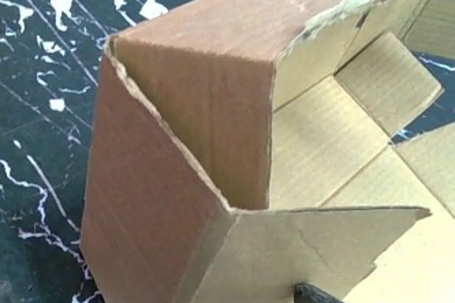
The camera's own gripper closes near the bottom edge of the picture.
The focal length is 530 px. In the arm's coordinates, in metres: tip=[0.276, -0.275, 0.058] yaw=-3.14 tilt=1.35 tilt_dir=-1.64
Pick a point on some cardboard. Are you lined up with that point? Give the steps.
Cardboard: at (253, 105)
Going straight down, the gripper lands at: (149, 299)
Offset right in the picture ≈ 0.001 m
Offset up in the picture ≈ 0.020 m
Picture right, in the arm's axes = (cos(yaw), sin(yaw)) = (cos(-3.14), sin(-3.14)) = (-1.000, -0.002)
Picture up, in the arm's axes = (-sin(yaw), cos(yaw)) = (0.002, -1.000)
Move = offset right × picture right + offset up × picture up = 0.001 × (-1.000, -0.002) + 0.020 × (0.002, -1.000) = (-0.001, -0.020) m
Goal = tip + move = (0.276, -0.275) + (-0.001, -0.020) = (0.275, -0.295) m
Distance to move = √((-0.001)² + (-0.020)²) = 0.02002 m
Lined up (within 0.02 m)? 0.02002 ≥ 0.02, so no
